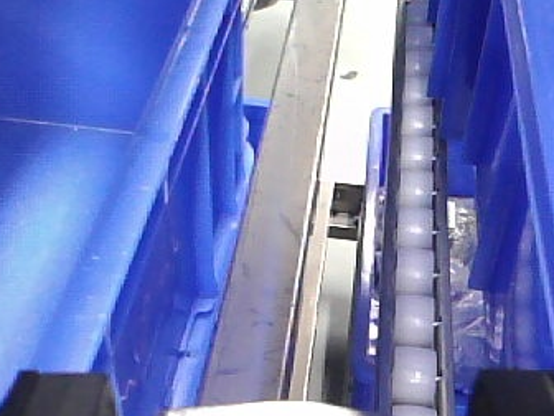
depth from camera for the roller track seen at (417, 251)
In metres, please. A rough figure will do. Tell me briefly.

The z-distance from the camera to the roller track seen at (417, 251) is 0.48 m.

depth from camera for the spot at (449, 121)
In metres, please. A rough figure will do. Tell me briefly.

The z-distance from the camera to the spot at (449, 121) is 0.54 m.

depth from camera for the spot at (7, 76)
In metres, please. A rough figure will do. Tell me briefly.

The z-distance from the camera to the spot at (7, 76) is 0.51 m.

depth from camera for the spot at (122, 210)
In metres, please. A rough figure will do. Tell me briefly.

The z-distance from the camera to the spot at (122, 210) is 0.26 m.

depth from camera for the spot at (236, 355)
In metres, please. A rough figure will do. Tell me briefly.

The z-distance from the camera to the spot at (236, 355) is 0.40 m.

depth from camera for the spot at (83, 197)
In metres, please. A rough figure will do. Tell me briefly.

The z-distance from the camera to the spot at (83, 197) is 0.48 m.

